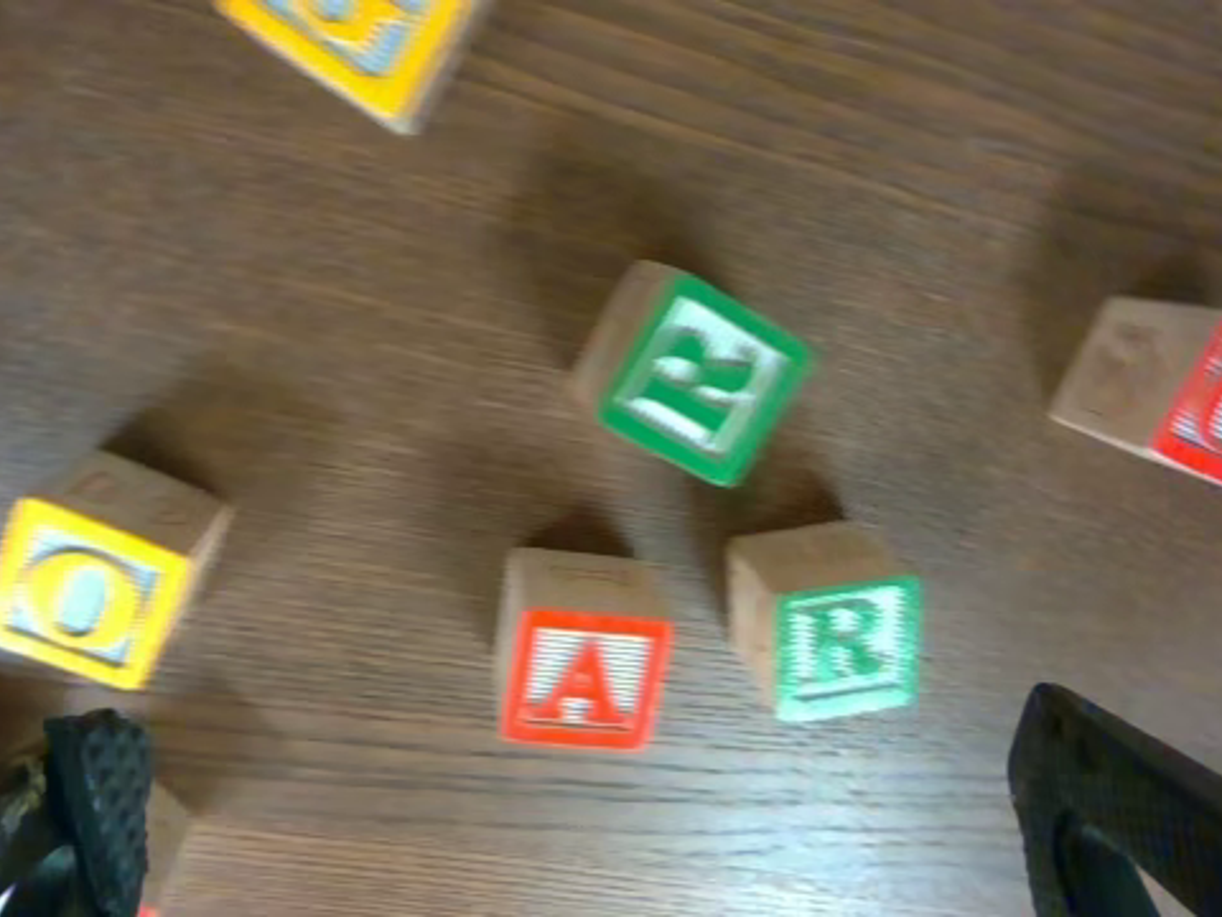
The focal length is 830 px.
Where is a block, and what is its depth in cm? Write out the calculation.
Position in the image: (691, 370)
Edges: (643, 446), (730, 299)
Size in pixels = sqrt((730 - 643)^2 + (446 - 299)^2) = 171 px
True size: about 3.0 cm
Depth = focal length * true size / size in pixels = 830 * 3.0 / 171 = 14.6 cm
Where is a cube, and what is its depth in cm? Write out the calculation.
Position in the image: (821, 589)
Edges: (813, 526), (842, 714)
Size in pixels = sqrt((842 - 813)^2 + (714 - 526)^2) = 190 px
True size: about 4.1 cm
Depth = focal length * true size / size in pixels = 830 * 4.1 / 190 = 17.9 cm
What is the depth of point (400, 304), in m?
0.169
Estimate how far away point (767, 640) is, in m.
0.171
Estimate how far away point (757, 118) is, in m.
0.165
